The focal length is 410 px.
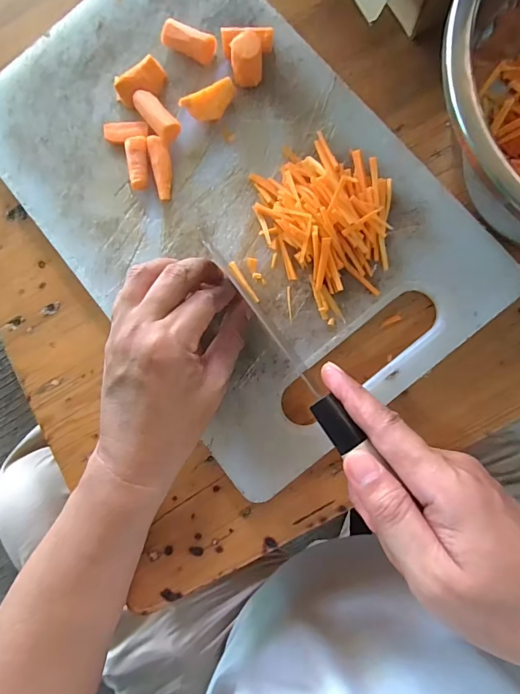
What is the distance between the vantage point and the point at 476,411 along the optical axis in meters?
0.289

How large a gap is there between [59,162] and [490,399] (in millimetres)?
374

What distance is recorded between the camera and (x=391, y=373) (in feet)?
0.938

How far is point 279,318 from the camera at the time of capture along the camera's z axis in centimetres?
29.9

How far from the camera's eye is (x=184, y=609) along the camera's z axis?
15.78 inches

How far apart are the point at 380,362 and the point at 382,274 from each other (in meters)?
0.063

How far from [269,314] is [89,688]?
0.301m

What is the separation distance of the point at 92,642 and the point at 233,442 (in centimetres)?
16.8

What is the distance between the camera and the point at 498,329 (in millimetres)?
293

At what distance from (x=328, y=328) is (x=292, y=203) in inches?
3.59

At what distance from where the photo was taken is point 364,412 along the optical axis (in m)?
0.215

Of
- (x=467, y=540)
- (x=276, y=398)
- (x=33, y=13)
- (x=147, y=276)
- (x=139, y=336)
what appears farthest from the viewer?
(x=33, y=13)

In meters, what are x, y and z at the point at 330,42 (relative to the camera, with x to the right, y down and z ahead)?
(0.056, -0.245, 0.331)

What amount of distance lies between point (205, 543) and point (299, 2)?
431 millimetres

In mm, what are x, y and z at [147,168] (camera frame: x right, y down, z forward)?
(-86, -136, 312)

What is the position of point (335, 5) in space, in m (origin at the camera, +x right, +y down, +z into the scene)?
(0.060, -0.275, 0.331)

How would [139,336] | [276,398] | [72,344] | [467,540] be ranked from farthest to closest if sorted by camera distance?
[72,344] > [276,398] > [139,336] > [467,540]

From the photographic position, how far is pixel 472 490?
0.185m

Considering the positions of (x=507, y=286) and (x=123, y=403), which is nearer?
(x=123, y=403)

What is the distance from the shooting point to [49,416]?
32.3 cm

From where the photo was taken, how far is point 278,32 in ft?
1.052

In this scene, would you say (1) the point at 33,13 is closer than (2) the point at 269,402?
No
